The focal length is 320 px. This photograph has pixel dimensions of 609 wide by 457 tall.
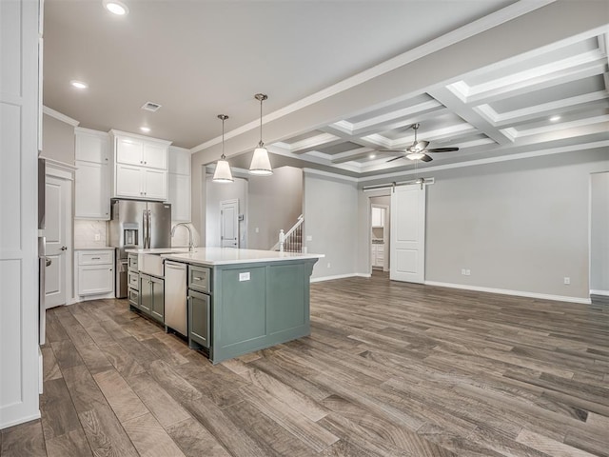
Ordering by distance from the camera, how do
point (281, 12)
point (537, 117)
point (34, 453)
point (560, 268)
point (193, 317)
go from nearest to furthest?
point (34, 453) → point (281, 12) → point (193, 317) → point (537, 117) → point (560, 268)

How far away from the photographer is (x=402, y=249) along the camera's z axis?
7.75 m

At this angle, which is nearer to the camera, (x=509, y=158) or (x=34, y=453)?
(x=34, y=453)

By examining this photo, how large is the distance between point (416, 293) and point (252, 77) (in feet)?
16.0

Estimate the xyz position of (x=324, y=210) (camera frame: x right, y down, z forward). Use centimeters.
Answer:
(48, -43, 781)

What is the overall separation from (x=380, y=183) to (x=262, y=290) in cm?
595

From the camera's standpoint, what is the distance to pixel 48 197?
4617 mm

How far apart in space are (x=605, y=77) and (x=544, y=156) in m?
2.90

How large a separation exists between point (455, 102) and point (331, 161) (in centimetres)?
352

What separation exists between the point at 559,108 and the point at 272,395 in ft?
15.9

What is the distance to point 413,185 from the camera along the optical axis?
24.9 feet

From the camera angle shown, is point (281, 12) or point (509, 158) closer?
point (281, 12)

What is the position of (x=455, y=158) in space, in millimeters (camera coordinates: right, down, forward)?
(3109, -1442, 6527)

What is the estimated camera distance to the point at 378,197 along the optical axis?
9445 millimetres

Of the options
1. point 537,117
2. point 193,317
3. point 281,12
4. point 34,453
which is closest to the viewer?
point 34,453

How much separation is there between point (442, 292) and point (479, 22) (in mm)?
5008

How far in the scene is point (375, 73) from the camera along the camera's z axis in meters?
3.23

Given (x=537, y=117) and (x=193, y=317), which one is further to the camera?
(x=537, y=117)

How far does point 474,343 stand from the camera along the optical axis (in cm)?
341

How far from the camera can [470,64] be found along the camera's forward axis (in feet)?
8.57

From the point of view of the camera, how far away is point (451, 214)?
701 centimetres

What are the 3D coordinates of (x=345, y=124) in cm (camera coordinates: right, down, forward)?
(61, -155, 470)

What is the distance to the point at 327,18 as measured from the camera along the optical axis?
2512 mm
